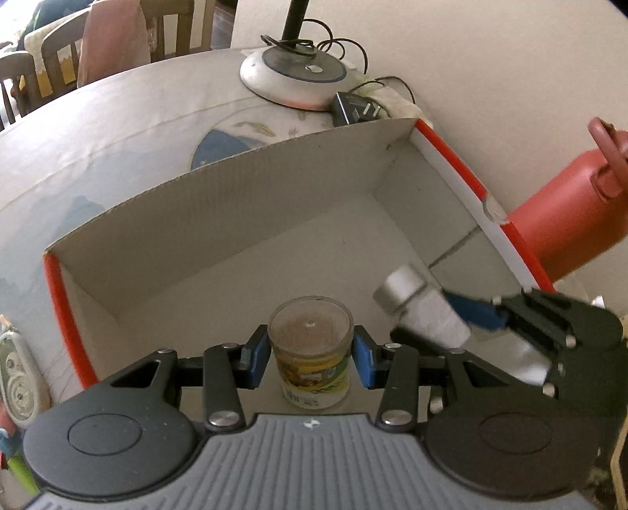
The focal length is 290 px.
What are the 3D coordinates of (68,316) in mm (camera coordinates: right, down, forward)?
(-103, 23, 91)

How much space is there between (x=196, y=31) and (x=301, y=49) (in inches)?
70.89

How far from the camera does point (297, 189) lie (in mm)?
210

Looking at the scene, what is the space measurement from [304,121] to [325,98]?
0.151ft

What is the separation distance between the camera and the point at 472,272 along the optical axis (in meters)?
0.235

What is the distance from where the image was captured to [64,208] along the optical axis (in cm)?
20.7

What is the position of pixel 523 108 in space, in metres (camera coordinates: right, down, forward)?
(0.324, -0.235, 0.315)

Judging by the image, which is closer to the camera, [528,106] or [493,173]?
[528,106]

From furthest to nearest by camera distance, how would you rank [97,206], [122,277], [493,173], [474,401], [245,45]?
[245,45], [493,173], [97,206], [122,277], [474,401]

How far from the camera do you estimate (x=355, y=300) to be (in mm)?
244

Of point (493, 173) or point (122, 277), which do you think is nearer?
point (122, 277)

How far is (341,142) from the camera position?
0.190m

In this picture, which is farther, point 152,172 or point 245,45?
point 245,45

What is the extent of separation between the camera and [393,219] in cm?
29.4

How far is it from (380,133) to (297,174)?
76 millimetres

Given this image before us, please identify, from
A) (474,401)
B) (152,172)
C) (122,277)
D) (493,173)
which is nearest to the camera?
(474,401)

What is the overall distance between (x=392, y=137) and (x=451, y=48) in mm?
329

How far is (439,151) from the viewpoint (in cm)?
21.3

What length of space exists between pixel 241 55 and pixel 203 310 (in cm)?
41.8

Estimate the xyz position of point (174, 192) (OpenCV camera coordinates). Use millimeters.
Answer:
(-68, -35, 133)

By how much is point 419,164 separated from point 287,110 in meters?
0.196

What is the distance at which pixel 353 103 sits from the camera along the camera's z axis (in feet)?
1.063

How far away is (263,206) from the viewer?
201 mm
